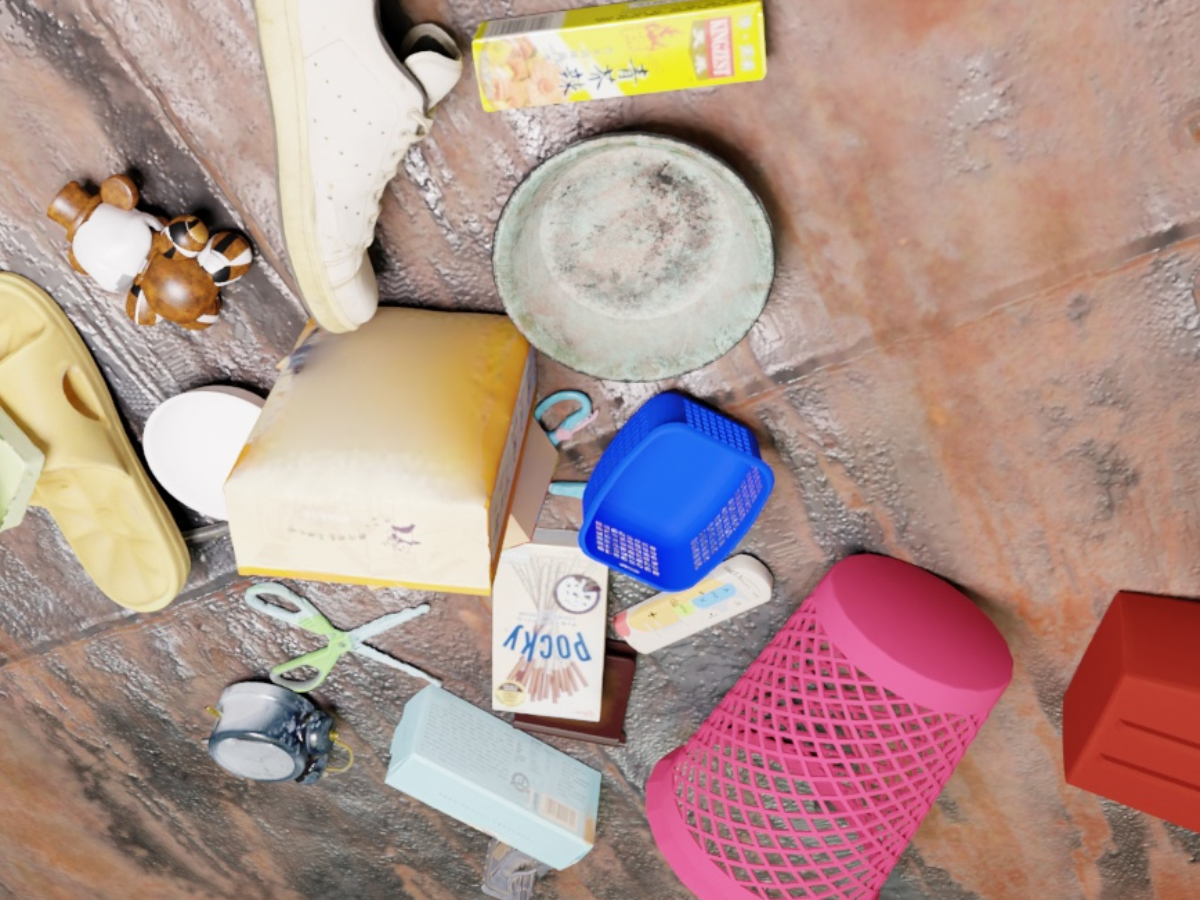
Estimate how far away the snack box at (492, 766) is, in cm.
102.5
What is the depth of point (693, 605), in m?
0.898
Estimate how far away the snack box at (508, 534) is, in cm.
82.8
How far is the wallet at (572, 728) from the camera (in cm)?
98.9
